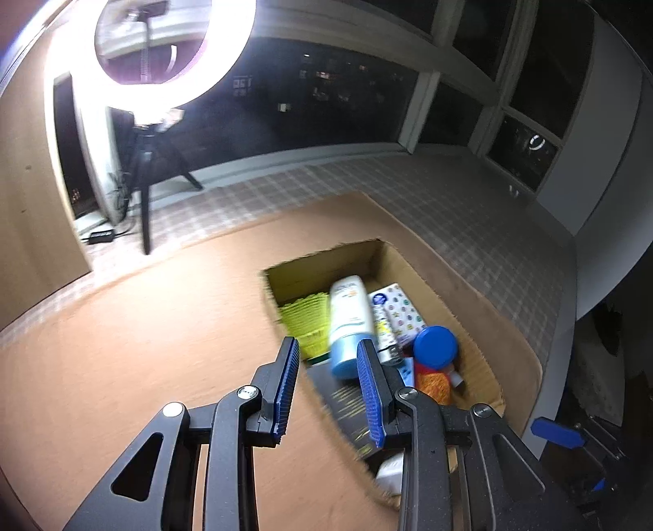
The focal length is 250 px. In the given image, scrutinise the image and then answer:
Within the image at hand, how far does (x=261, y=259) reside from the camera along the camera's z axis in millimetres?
360

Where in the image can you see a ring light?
(163, 45)

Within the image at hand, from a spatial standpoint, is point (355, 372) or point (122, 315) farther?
point (122, 315)

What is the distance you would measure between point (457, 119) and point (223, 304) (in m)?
1.271

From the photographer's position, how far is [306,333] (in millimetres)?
253

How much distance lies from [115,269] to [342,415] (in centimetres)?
39.1

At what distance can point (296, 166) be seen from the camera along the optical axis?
57.5cm

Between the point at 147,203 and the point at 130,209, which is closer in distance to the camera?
the point at 147,203

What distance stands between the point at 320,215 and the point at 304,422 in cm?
34.8

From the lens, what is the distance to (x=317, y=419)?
23.0 centimetres

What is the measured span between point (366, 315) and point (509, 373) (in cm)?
27.8

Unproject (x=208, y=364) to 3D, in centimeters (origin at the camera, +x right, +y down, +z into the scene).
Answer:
(-13.1, 9.7, 24.7)

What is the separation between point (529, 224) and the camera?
0.696m

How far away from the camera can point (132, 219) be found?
36.9 centimetres

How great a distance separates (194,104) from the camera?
0.356 metres

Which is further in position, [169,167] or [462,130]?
[462,130]

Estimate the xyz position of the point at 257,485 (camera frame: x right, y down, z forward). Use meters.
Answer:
(-0.066, 0.201, 0.174)

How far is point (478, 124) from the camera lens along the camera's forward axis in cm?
105.7
